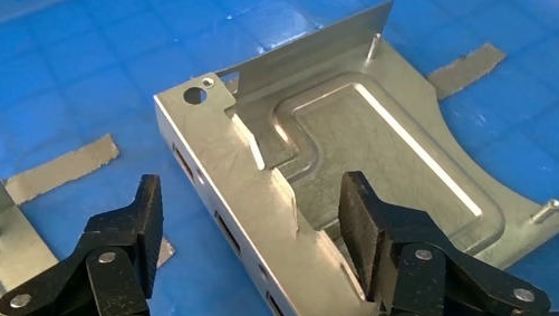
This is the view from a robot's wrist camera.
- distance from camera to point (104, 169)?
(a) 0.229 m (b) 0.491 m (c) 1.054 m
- a
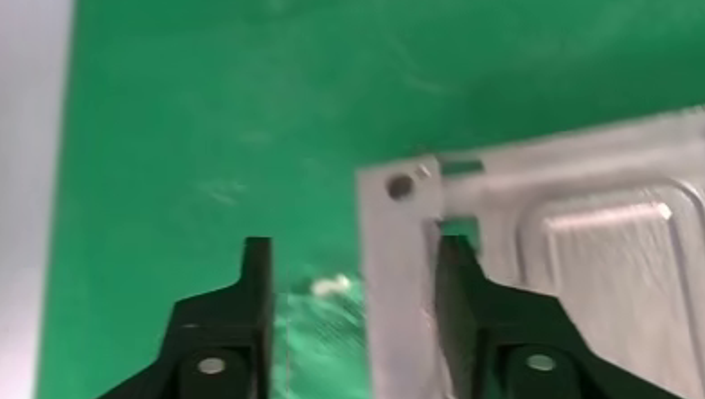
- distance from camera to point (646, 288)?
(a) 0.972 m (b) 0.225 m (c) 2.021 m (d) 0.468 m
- b
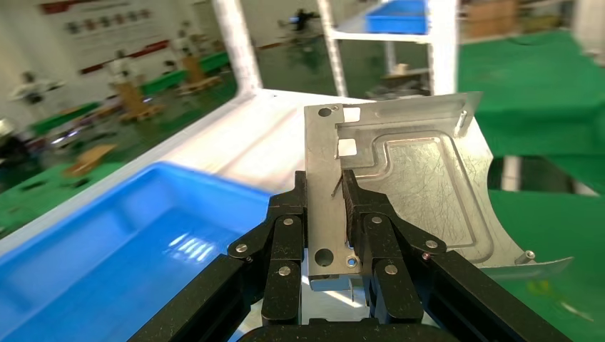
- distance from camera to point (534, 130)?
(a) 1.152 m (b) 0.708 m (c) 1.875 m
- a
